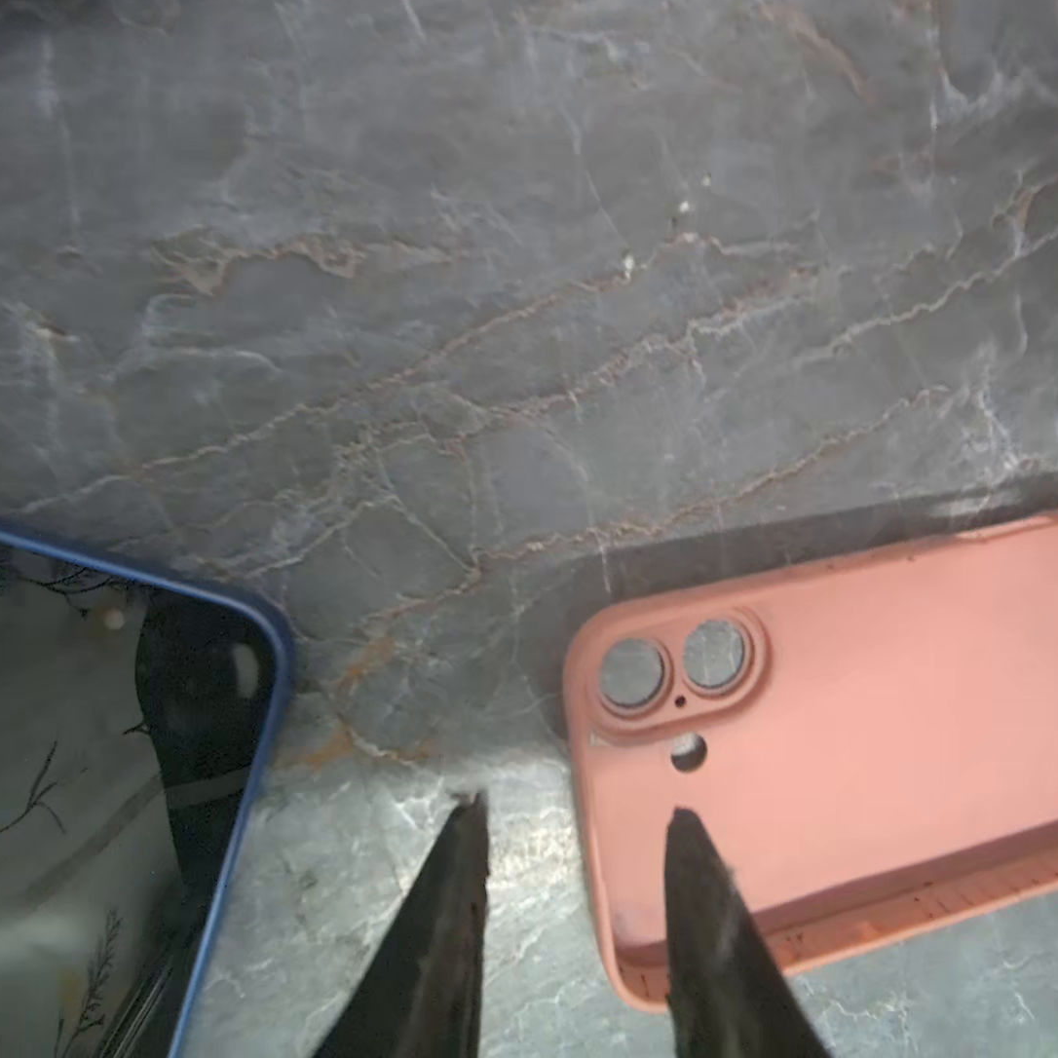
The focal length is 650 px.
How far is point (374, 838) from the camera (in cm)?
12.4
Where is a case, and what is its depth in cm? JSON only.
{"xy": [961, 738], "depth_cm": 14.4}
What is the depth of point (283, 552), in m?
0.119
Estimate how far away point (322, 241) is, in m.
0.118
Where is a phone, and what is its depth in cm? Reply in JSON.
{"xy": [32, 702], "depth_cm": 10.5}
